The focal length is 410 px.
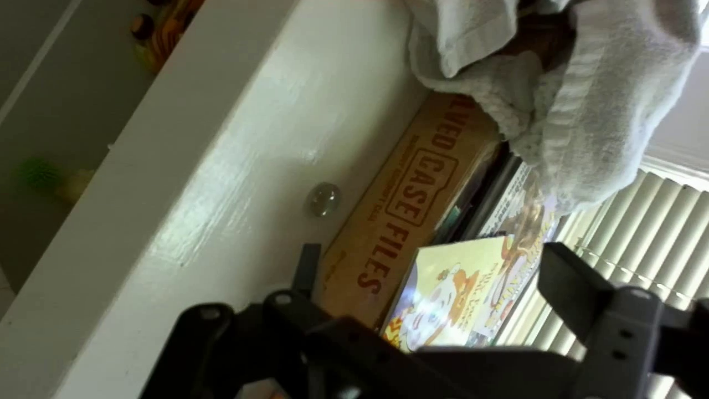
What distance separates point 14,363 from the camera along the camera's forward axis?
17.8cm

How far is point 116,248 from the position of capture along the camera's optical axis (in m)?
0.173

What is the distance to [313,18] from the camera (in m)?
0.177

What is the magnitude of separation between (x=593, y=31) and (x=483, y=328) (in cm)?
28.3

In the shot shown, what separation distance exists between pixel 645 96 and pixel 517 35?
77 millimetres

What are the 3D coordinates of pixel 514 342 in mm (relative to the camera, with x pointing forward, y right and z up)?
(515, 200, -178)

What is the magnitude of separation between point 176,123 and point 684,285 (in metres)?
0.535

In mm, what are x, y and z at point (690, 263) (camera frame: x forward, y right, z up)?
(454, 372, -68)

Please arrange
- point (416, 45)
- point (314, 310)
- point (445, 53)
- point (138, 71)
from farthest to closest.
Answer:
point (138, 71) → point (416, 45) → point (445, 53) → point (314, 310)

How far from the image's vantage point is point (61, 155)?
47.0 centimetres

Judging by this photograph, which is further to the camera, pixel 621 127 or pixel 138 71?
pixel 138 71

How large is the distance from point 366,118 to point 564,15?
0.422ft

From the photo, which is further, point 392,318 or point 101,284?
point 392,318

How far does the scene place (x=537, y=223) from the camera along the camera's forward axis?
1.219 ft

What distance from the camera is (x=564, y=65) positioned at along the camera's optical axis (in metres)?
0.220

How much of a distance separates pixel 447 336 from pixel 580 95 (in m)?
0.183

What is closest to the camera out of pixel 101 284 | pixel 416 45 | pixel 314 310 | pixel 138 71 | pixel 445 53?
pixel 314 310

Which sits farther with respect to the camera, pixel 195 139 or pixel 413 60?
pixel 413 60

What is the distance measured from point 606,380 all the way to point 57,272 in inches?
8.37

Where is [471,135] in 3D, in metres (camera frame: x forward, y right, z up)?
(0.246, 0.069, 0.040)

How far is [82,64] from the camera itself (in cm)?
45.1

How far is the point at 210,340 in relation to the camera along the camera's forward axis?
0.097 metres

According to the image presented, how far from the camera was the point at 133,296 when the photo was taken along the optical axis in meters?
0.170
